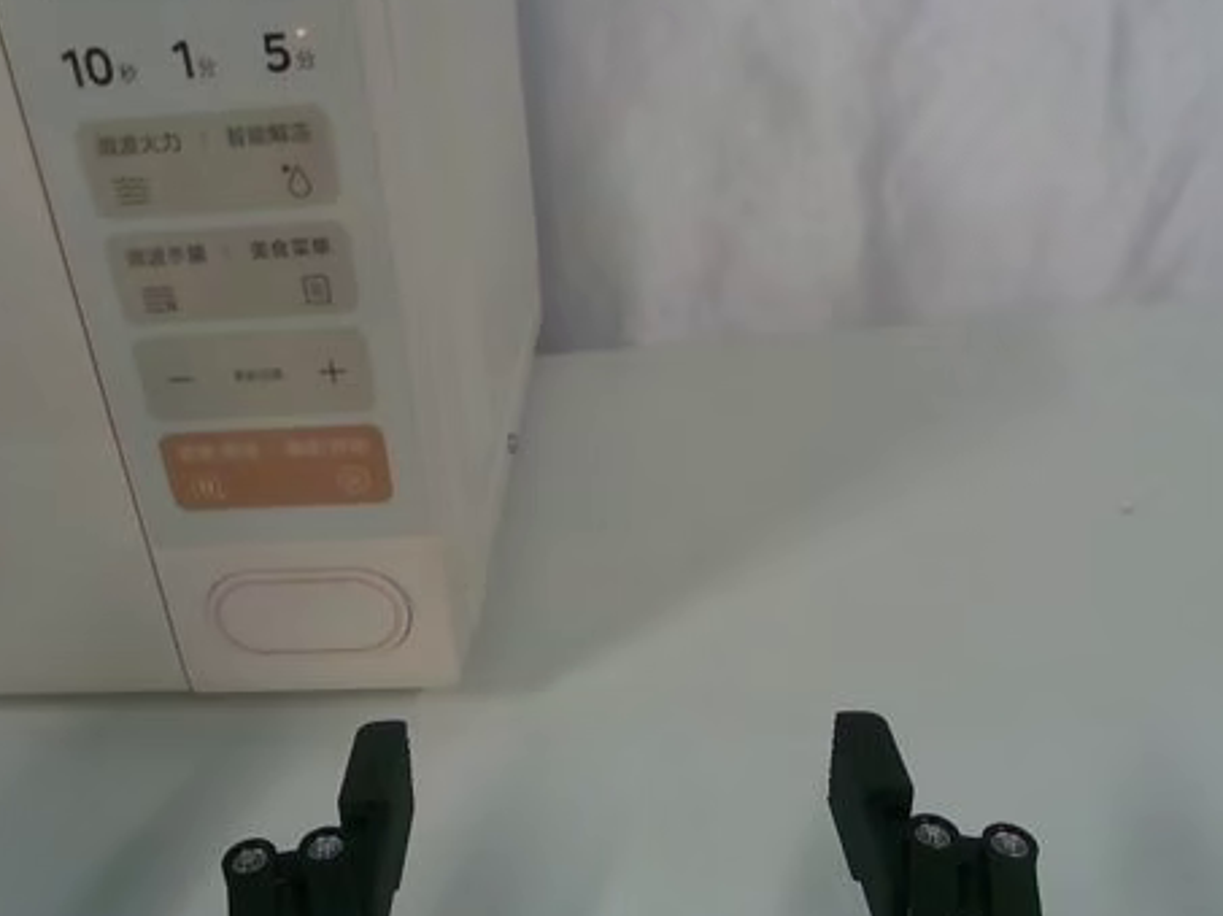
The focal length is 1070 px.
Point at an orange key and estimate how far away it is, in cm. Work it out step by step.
Location: (279, 466)
Opposite edges: (169, 472), (387, 464)
Size in pixels = √((387 - 169)² + (472 - 464)²) = 218 px
Real size ≈ 5.7 cm
Depth = focal length · real size / size in pixels = 1070 · 5.7 / 218 = 28.0 cm
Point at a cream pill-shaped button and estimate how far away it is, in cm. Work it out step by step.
Location: (309, 612)
Opposite edges: (214, 612), (411, 612)
Size in pixels = 411 - 214 = 197 px
Real size ≈ 5.5 cm
Depth = focal length · real size / size in pixels = 1070 · 5.5 / 197 = 29.9 cm
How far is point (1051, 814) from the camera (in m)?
0.262
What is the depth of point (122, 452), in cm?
27.2
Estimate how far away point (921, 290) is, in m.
0.618
